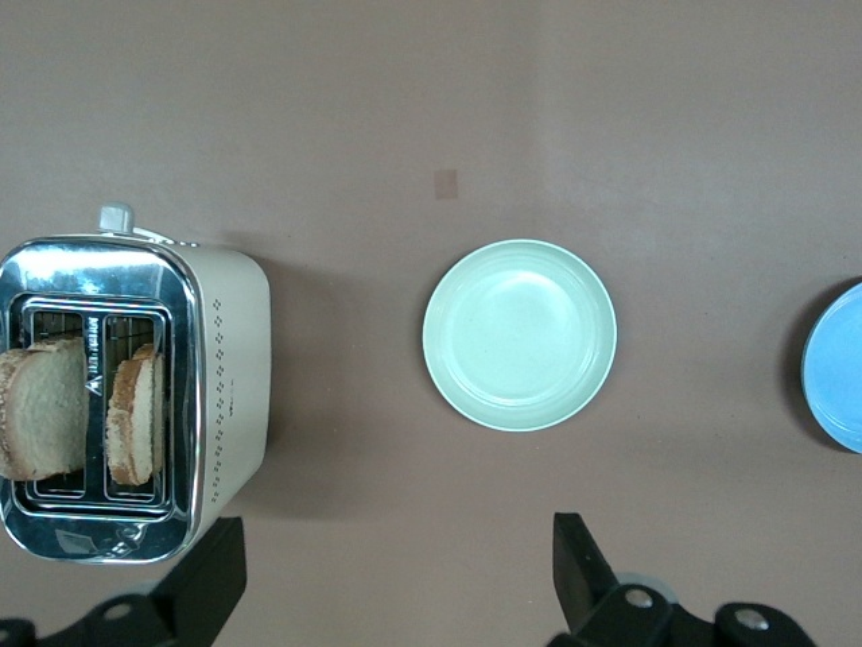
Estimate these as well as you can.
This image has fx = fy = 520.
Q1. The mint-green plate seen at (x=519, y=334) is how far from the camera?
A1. Its depth is about 55.3 centimetres.

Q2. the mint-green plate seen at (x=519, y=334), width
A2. Best guess: 19.9 centimetres.

